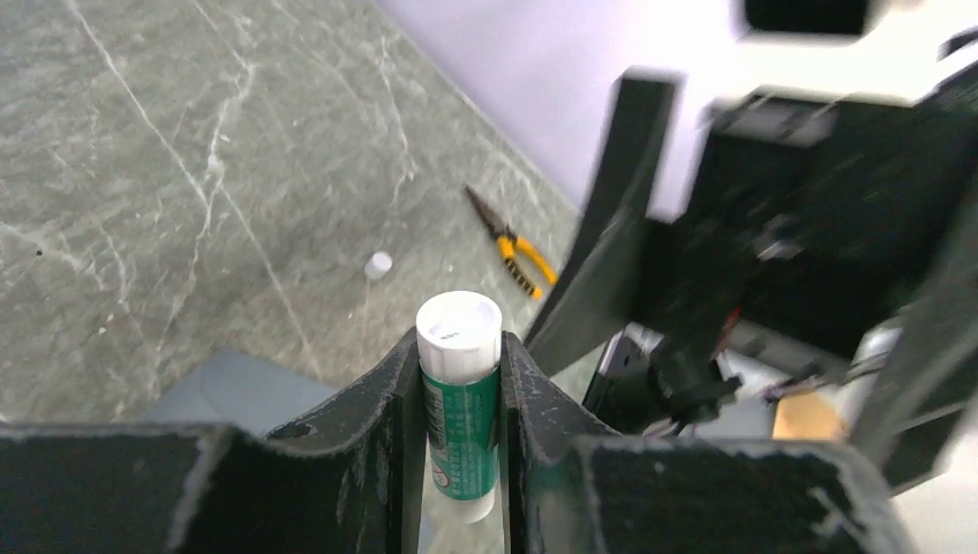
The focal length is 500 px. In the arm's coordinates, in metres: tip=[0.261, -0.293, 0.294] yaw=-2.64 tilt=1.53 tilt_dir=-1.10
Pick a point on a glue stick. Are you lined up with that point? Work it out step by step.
Glue stick: pixel (459, 317)
Spot straight below the gripper: (261, 506)
Error right in the image: about -0.018 m (measured parallel to the ground, though from here the point appears right of the landing spot)
Error up in the image: about -0.014 m (measured parallel to the ground, though from here the point appears above the landing spot)
Image right, in the arm's axes = (cos(yaw), sin(yaw)) = (cos(-2.64), sin(-2.64)) = (-0.877, -0.481)
Image up, in the arm's axes = (-sin(yaw), cos(yaw)) = (0.481, -0.877)
Move = error right * image right + error up * image up = -0.018 * (-0.877, -0.481) + (-0.014) * (0.481, -0.877) = (0.009, 0.021) m
Goal = tip + move = (0.261, -0.293) + (0.009, 0.021) = (0.270, -0.272) m
Length of the move = sqrt(0.009^2 + 0.021^2) = 0.023 m
Lined up (within 0.02 m)? 0.023 >= 0.02, so no
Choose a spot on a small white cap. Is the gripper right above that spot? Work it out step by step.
Small white cap: pixel (378, 266)
Spot straight below the gripper: (261, 506)
Error right in the image: about 0.046 m
Error up in the image: about 0.214 m
Image right, in the arm's axes = (cos(yaw), sin(yaw)) = (cos(-2.64), sin(-2.64)) = (-0.877, -0.481)
Image up, in the arm's axes = (-sin(yaw), cos(yaw)) = (0.481, -0.877)
Move = error right * image right + error up * image up = 0.046 * (-0.877, -0.481) + 0.214 * (0.481, -0.877) = (0.063, -0.210) m
Goal = tip + move = (0.261, -0.293) + (0.063, -0.210) = (0.324, -0.503) m
Length of the move = sqrt(0.063^2 + (-0.210)^2) = 0.219 m
Lined up (within 0.02 m)? 0.219 >= 0.02, so no
